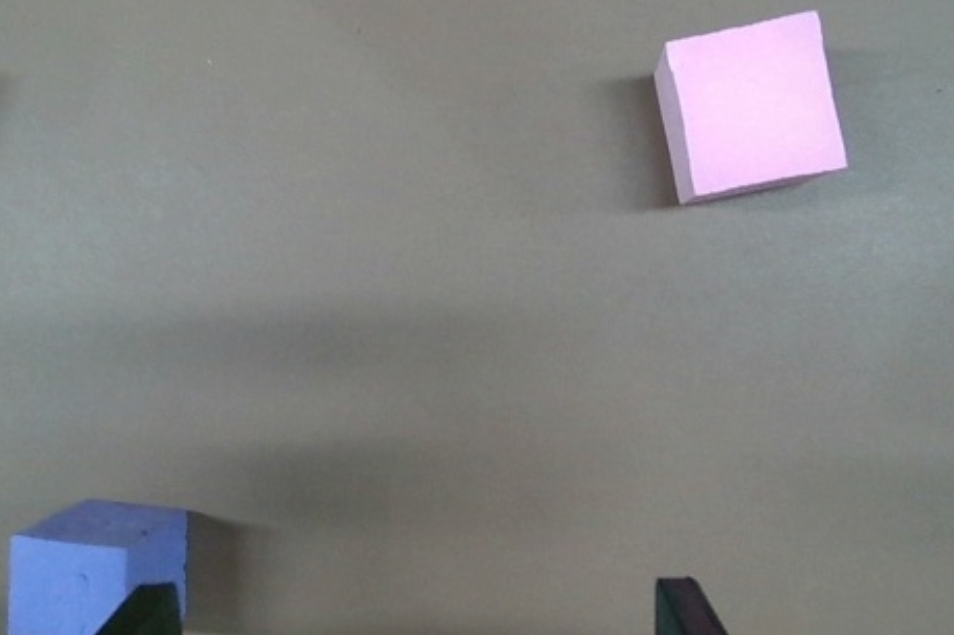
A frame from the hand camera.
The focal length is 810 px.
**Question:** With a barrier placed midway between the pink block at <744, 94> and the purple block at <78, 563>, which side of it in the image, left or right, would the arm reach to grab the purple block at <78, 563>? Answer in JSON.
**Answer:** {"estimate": "left"}

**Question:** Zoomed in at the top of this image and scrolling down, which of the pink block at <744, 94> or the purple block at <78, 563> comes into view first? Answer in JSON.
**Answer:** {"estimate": "the pink block"}

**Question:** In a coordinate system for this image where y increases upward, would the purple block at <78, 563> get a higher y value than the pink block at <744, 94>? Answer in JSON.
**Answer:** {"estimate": "no"}

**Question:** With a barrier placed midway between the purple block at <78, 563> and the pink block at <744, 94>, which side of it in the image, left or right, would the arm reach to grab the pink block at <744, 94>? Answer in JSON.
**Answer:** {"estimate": "right"}

